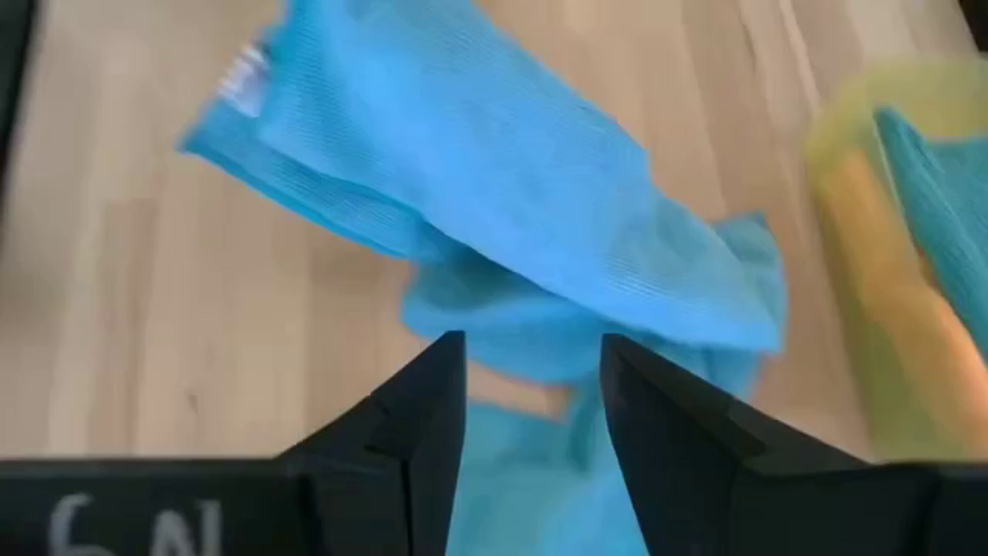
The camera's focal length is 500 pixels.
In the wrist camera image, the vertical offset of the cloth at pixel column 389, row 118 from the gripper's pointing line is 1.8 inches up.
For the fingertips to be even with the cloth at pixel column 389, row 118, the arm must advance 3.6 inches.
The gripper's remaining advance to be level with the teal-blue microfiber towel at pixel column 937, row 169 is 8.7 inches.
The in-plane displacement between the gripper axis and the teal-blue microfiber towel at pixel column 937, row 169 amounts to 10.5 inches to the right and 0.4 inches up.
